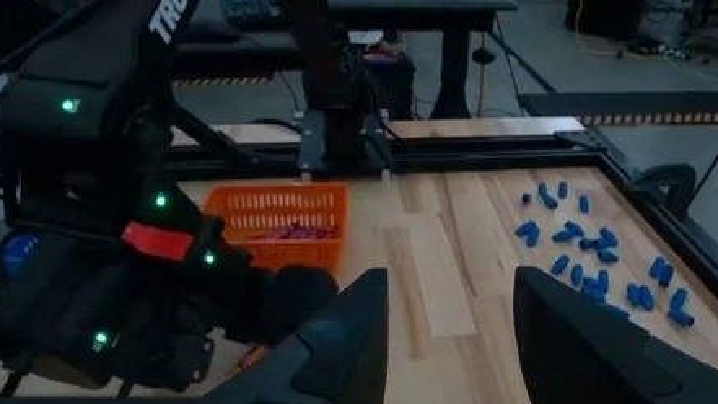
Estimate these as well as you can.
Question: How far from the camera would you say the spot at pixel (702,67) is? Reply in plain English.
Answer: The depth is 3735mm.

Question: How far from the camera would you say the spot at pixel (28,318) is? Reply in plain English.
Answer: The depth is 262mm.

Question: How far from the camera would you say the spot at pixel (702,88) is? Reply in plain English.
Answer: The depth is 3340mm.

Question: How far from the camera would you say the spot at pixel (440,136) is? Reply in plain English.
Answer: The depth is 811mm.

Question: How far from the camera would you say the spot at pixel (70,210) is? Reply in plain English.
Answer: The depth is 290mm.

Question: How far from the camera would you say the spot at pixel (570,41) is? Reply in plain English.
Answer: The depth is 4292mm.

